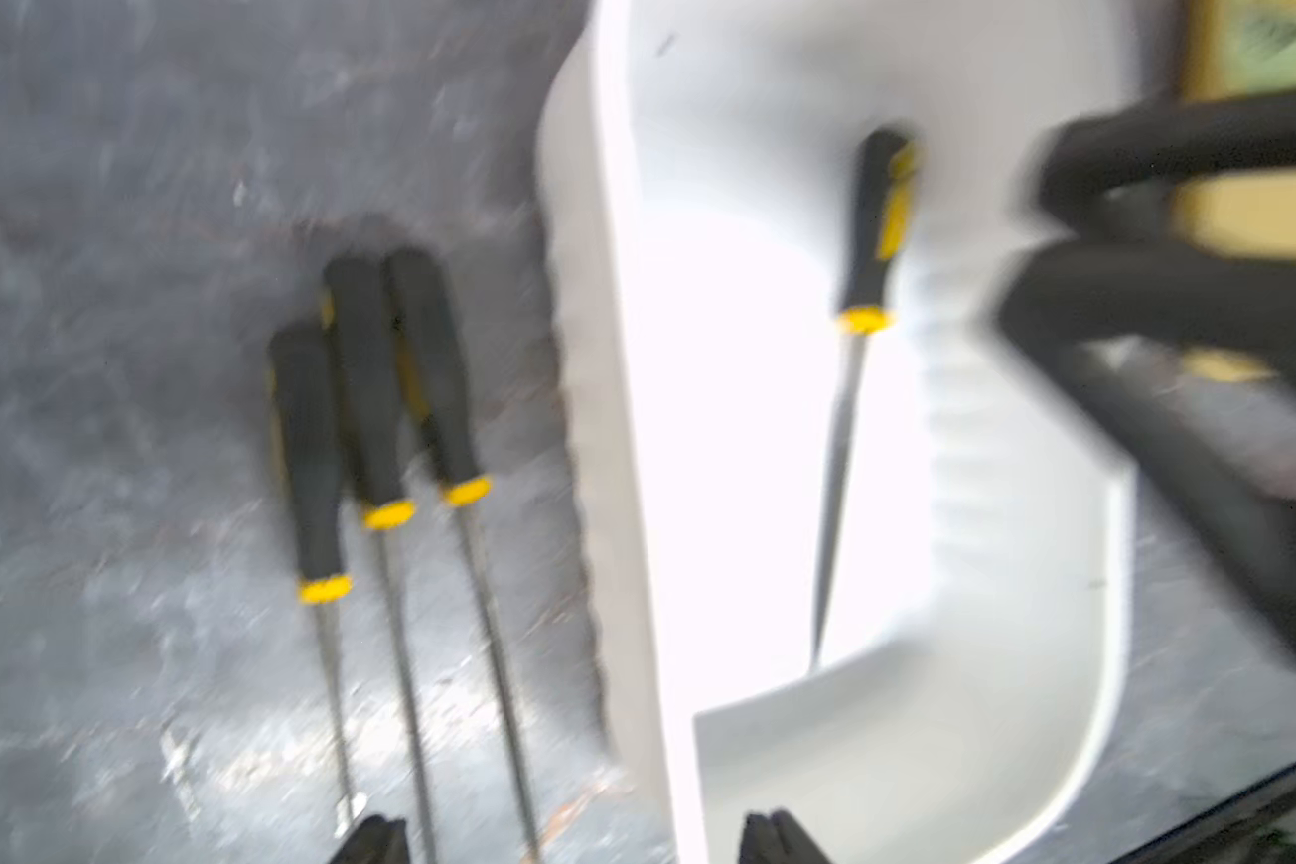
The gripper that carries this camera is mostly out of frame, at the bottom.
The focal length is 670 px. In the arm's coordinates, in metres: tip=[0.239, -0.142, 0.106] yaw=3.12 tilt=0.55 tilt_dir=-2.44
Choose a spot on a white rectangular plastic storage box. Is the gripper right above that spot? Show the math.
White rectangular plastic storage box: at (762, 48)
Where the gripper would land: (423, 620)
Offset right in the image ~ 0.106 m
Offset up in the image ~ 0.155 m
Image right, in the arm's axes = (cos(yaw), sin(yaw)) = (cos(3.12), sin(3.12)) = (-1.000, 0.022)
Image up, in the arm's axes = (-sin(yaw), cos(yaw)) = (-0.022, -1.000)
Move = offset right * image right + offset up * image up = 0.106 * (-1.000, 0.022) + 0.155 * (-0.022, -1.000) = (-0.109, -0.153) m
Goal = tip + move = (0.239, -0.142) + (-0.109, -0.153) = (0.130, -0.295) m
Distance to move = sqrt((-0.109)**2 + (-0.153)**2) = 0.188 m
Lined up (within 0.02 m)? 0.188 >= 0.02, so no
